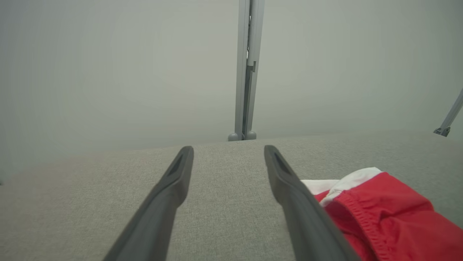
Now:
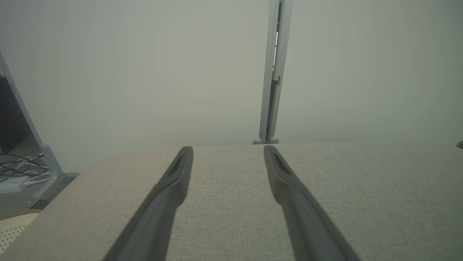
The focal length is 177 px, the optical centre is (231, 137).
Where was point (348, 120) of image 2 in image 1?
[329, 110]
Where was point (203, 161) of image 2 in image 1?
[157, 169]
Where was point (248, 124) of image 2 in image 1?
[222, 118]
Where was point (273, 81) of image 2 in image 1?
[248, 67]
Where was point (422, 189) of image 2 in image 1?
[425, 190]
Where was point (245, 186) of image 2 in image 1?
[209, 203]
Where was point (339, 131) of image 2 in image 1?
[320, 122]
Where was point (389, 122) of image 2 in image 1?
[369, 111]
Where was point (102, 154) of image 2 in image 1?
[48, 160]
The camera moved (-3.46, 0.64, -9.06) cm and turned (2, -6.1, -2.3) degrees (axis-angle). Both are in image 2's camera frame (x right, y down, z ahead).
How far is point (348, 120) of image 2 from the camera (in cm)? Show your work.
Same point in image 1: (329, 110)
Lens distortion: small
With the camera's turn undone = (329, 110) rotated by (-2, 6.1, 2.3) degrees = (356, 119)
Disparity in x = 356 - 348 = 8 px, too small to triangulate
Estimated depth ~ 76.8 cm
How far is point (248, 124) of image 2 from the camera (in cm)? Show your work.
Same point in image 1: (222, 118)
Lens distortion: small
With the camera's turn undone = (222, 118) rotated by (-2, 6.1, 2.3) degrees = (242, 124)
Disparity in x = 242 - 248 = -6 px, too small to triangulate
Estimated depth ~ 76.0 cm
